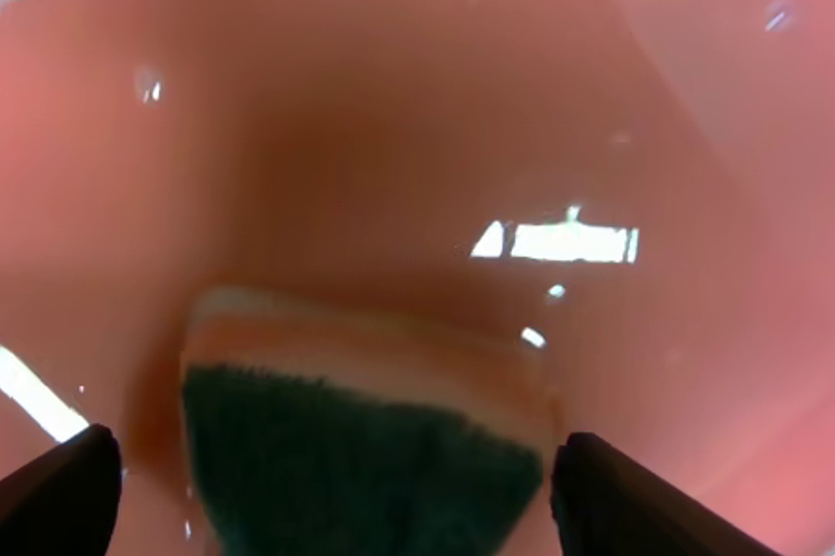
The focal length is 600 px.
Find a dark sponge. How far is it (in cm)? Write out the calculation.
Pixel: (363, 486)
Endpoints: (194, 471), (542, 471)
Span in the image = 542 - 194 = 348 px
Physical span ≈ 4.5 cm
Distance = focal length · physical span / span in the image = 600 · 4.5 / 348 = 7.8 cm
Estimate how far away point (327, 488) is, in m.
0.077
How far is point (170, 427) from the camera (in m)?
0.101
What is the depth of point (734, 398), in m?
0.099
